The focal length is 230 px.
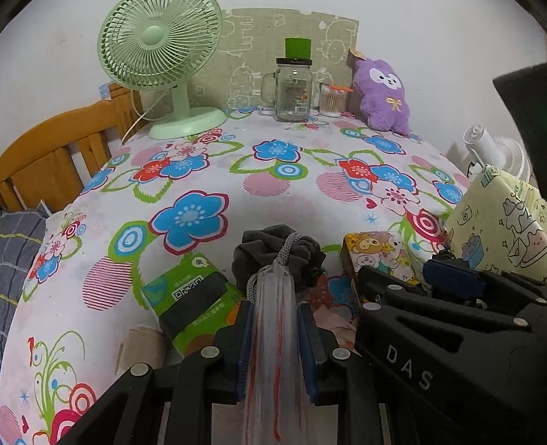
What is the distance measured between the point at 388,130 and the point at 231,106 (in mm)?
398

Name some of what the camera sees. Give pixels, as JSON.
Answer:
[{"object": "clear plastic bag", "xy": [274, 347]}]

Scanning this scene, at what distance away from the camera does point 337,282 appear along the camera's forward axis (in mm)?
171

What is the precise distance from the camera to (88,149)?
509 mm

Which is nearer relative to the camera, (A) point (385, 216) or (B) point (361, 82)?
(A) point (385, 216)

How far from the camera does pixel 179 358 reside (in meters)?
0.123

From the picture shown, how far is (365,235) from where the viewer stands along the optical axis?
0.575 feet

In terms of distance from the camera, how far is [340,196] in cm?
25.8

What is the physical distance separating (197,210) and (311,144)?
0.227 m

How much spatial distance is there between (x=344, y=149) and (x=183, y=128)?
1.001 ft

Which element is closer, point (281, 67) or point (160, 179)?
point (160, 179)

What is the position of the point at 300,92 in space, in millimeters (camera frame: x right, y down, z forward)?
(55, -267, 420)

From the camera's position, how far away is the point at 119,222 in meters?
0.222

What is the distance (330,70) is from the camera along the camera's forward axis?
20.09 inches

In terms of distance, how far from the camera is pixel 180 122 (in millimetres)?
421

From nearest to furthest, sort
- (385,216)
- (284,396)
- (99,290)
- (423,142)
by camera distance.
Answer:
(284,396)
(99,290)
(385,216)
(423,142)

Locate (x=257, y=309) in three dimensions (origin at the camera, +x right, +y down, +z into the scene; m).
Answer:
(-0.008, 0.041, 0.104)

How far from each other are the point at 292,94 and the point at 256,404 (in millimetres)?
485
